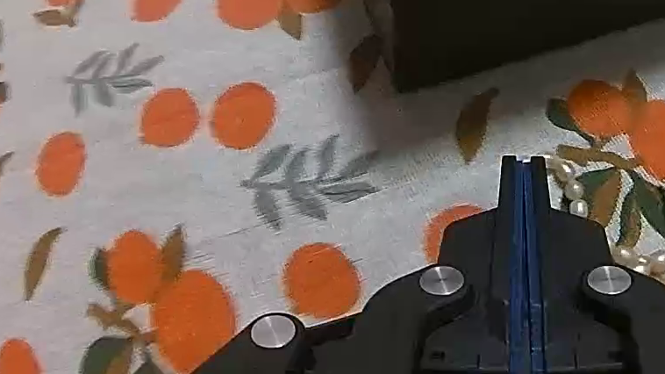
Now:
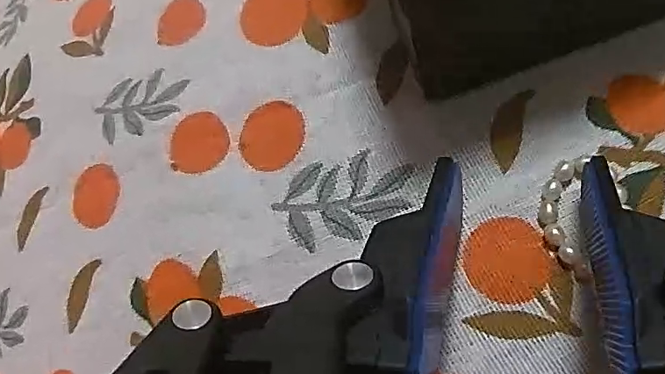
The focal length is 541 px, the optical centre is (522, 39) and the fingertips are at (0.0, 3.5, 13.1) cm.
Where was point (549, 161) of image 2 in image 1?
[510, 156]
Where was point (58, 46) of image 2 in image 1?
[30, 13]
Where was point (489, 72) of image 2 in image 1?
[456, 69]
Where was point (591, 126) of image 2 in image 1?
[551, 126]
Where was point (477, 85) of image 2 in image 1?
[445, 80]
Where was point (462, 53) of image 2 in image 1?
[434, 47]
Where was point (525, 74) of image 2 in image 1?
[492, 73]
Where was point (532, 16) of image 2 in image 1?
[503, 16]
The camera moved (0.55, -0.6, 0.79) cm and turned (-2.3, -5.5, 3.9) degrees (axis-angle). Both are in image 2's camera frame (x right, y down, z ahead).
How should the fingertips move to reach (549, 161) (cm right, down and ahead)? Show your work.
Match in image 1: (510, 156)
Lens distortion: small
With the camera's turn undone = (510, 156) rotated by (2.3, 5.5, -3.9) degrees = (569, 133)
Parallax in y = 133 - 161 = -28 px
Pixels from centre = 133 - 39 = 94 px
Depth = (focal length * move down - pixels from centre * move ahead) / parallax = (541 * (-0.6) - 94 * 0.79) / (-28) = (-324.6 - 74.26) / (-28) = -398.86 / (-28) = 14.2 cm
Right of the camera = (x - centre x) * depth / focal length = (549 - 522) * 14.2 / 541 = 0.7 cm
Down from the camera = (y - centre y) * depth / focal length = (161 - 39) * 14.2 / 541 = 3.2 cm
Offset = (right, down, depth) - fingertips = (0.7, 3.2, 14.2) - (0.0, 3.5, 13.1) = (0.7, -0.3, 1.1) cm
Between the fingers? maybe
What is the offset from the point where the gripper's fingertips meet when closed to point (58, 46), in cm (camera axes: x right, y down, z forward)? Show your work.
Match in image 1: (30, 13)
Lens distortion: too large to triangulate
Depth by eye ~ 15.2 cm
Right of the camera ~ -18.1 cm
Down from the camera ~ 0.3 cm
Offset = (right, down, depth) - fingertips = (-18.1, 0.3, 15.2) - (0.0, 3.5, 13.1) = (-18.1, -3.2, 2.1) cm
Between the fingers? no
